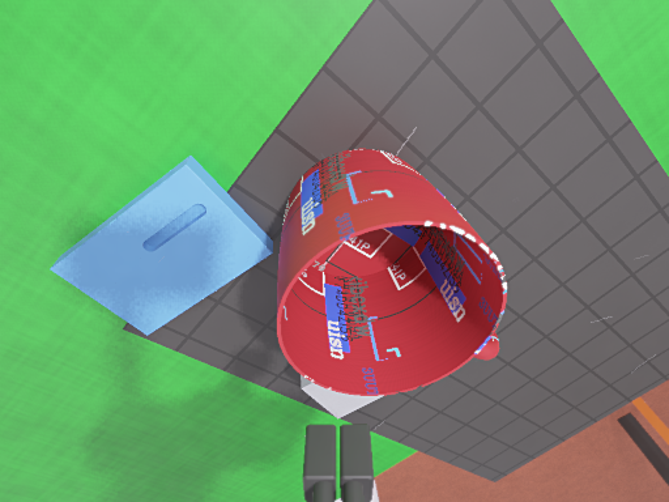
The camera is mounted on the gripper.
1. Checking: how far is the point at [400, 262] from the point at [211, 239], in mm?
Approximately 109 mm.
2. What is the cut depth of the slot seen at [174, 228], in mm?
Approximately 5 mm.
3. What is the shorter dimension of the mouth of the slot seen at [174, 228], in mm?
Approximately 7 mm.
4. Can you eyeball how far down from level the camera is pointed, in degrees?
Approximately 56 deg.
